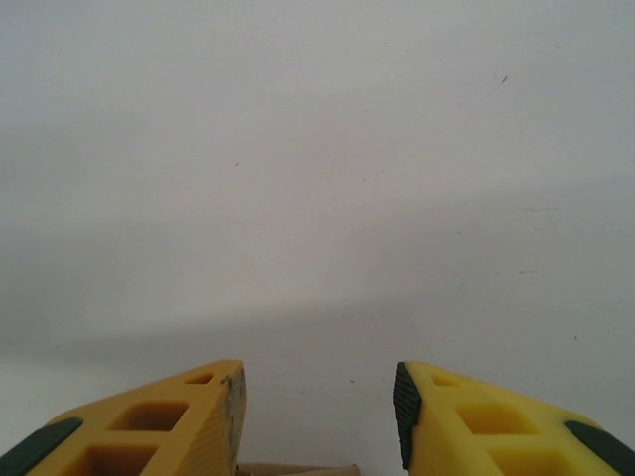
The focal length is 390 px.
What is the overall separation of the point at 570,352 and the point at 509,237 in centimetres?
5.8

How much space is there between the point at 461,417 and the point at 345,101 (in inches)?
8.83

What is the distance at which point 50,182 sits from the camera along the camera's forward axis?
313 mm

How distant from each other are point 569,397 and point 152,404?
16.5 centimetres

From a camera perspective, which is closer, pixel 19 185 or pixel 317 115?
pixel 317 115

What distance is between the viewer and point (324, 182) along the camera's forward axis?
236mm

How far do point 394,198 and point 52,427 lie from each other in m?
0.185

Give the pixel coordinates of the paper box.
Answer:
(299, 468)

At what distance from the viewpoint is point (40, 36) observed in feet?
1.369

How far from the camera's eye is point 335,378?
189 millimetres

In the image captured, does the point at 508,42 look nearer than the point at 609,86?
No

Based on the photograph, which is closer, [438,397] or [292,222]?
[438,397]

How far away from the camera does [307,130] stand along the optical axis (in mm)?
256

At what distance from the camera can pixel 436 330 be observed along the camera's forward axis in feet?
0.605

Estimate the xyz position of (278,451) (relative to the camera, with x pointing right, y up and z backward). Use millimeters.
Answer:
(-20, -102, -183)

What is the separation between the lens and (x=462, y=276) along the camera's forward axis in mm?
191

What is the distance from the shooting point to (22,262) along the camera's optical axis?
28.5 centimetres

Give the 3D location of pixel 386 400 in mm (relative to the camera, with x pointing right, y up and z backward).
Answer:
(31, -75, -179)
